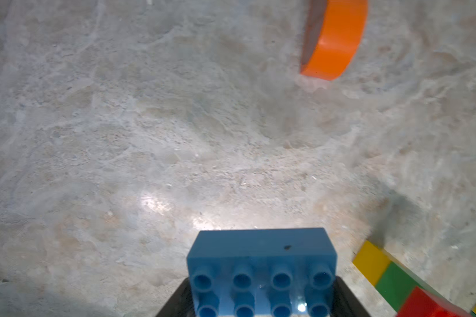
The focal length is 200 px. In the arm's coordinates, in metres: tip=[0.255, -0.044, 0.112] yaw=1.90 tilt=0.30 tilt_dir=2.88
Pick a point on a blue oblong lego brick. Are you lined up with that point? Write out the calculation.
Blue oblong lego brick: at (261, 276)
Where the gripper would land: (263, 284)
Error right in the picture ~ -0.003 m
Error up in the picture ~ 0.013 m
Picture right, in the arm's axes = (cos(yaw), sin(yaw)) = (cos(1.90), sin(1.90)) = (-0.323, 0.946)
Picture up, in the arm's axes = (-sin(yaw), cos(yaw)) = (-0.946, -0.323)
Move = error right * picture right + error up * picture up = -0.003 * (-0.323, 0.946) + 0.013 * (-0.946, -0.323) = (-0.011, -0.007) m
Target = tip + move = (0.255, -0.044) + (-0.011, -0.007) = (0.244, -0.051) m
Length of the move = sqrt((-0.011)**2 + (-0.007)**2) = 0.013 m
Lined up (within 0.02 m)? 0.013 < 0.02, so yes
